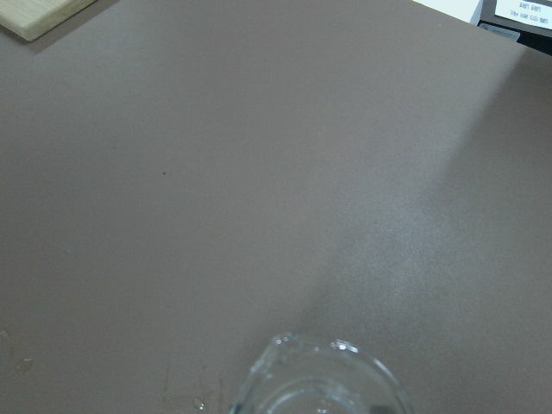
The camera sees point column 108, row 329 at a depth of 10.6 inches.
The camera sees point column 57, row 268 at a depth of 11.4 inches.
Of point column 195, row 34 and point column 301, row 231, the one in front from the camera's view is point column 301, row 231.
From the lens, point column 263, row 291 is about 11.2 inches away.
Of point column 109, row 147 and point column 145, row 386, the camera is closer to point column 145, row 386.
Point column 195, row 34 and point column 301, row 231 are 10.1 inches apart.
